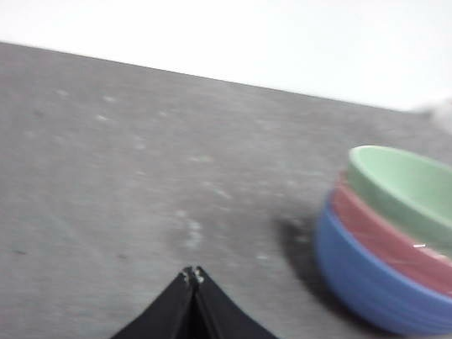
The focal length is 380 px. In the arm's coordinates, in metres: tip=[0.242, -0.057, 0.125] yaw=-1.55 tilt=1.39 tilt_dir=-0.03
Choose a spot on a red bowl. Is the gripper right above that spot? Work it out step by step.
Red bowl: at (388, 240)
Where the gripper would land: below the picture
Gap right in the picture: about 0.140 m
Gap up in the picture: about 0.104 m
Picture right, in the arm's axes = (cos(yaw), sin(yaw)) = (cos(-1.55), sin(-1.55)) = (0.021, -1.000)
Picture up, in the arm's axes = (-sin(yaw), cos(yaw)) = (1.000, 0.021)
Move = gap right * picture right + gap up * picture up = 0.140 * (0.021, -1.000) + 0.104 * (1.000, 0.021) = (0.107, -0.138) m
Target = tip + move = (0.242, -0.057) + (0.107, -0.138) = (0.349, -0.195) m
Length of the move = sqrt(0.107^2 + (-0.138)^2) = 0.175 m
Lined up (within 0.02 m)? 0.175 >= 0.02, so no
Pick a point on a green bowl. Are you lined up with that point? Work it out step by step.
Green bowl: at (410, 187)
Where the gripper would land: below the picture
Gap right in the picture: about 0.214 m
Gap up in the picture: about 0.212 m
Picture right, in the arm's axes = (cos(yaw), sin(yaw)) = (cos(-1.55), sin(-1.55)) = (0.021, -1.000)
Picture up, in the arm's axes = (-sin(yaw), cos(yaw)) = (1.000, 0.021)
Move = gap right * picture right + gap up * picture up = 0.214 * (0.021, -1.000) + 0.212 * (1.000, 0.021) = (0.216, -0.210) m
Target = tip + move = (0.242, -0.057) + (0.216, -0.210) = (0.458, -0.267) m
Length of the move = sqrt(0.216^2 + (-0.210)^2) = 0.301 m
Lined up (within 0.02 m)? 0.301 >= 0.02, so no
